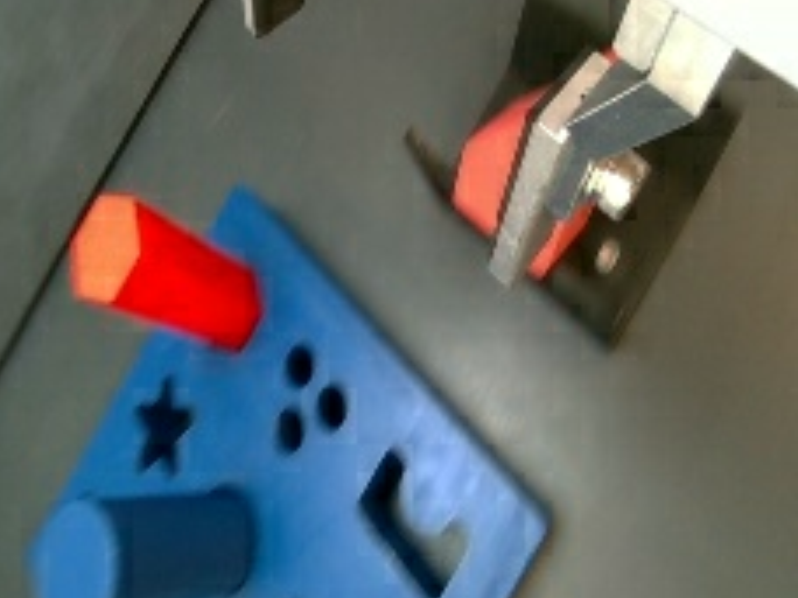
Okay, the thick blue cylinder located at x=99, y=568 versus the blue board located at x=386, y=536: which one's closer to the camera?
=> The thick blue cylinder.
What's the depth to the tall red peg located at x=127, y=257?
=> 0.238 meters.
